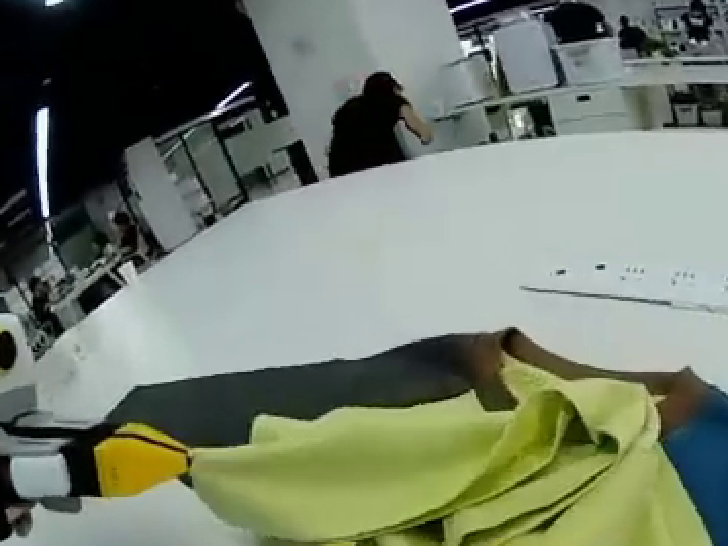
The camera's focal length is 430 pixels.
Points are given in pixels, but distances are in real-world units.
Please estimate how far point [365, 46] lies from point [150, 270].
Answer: 183.3 cm
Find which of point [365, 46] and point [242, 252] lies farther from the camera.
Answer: Point [365, 46]
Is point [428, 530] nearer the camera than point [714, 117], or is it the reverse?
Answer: Point [428, 530]
